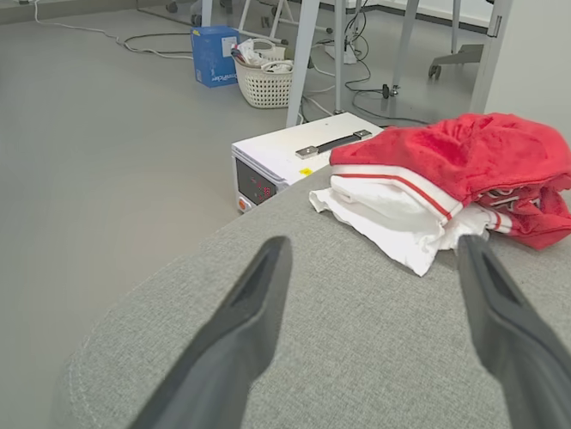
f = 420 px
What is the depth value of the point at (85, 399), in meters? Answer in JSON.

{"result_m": 0.248}

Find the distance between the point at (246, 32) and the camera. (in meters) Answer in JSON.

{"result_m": 2.336}

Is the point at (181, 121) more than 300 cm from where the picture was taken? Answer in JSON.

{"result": false}

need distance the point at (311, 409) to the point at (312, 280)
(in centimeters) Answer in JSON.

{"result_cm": 9.1}

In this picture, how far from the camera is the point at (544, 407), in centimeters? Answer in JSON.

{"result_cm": 5.6}

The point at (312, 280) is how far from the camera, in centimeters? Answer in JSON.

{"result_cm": 29.1}

